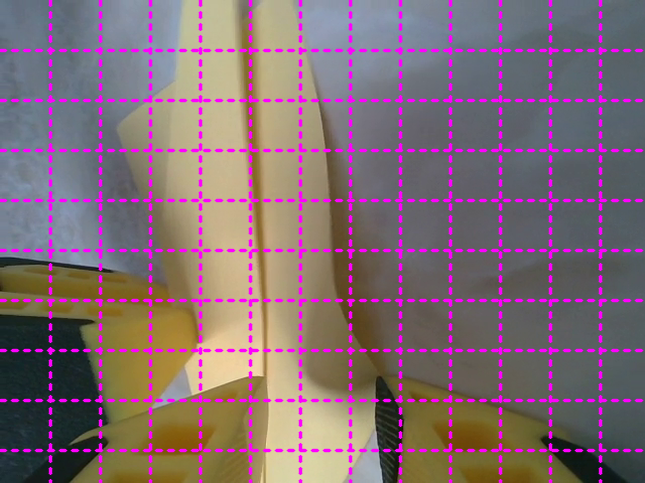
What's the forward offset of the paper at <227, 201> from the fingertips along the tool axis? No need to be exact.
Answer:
0.04m
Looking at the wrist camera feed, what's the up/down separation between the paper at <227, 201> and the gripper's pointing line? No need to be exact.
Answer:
up by 0.03m
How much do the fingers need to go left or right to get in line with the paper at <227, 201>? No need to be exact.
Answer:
left by 0.03m
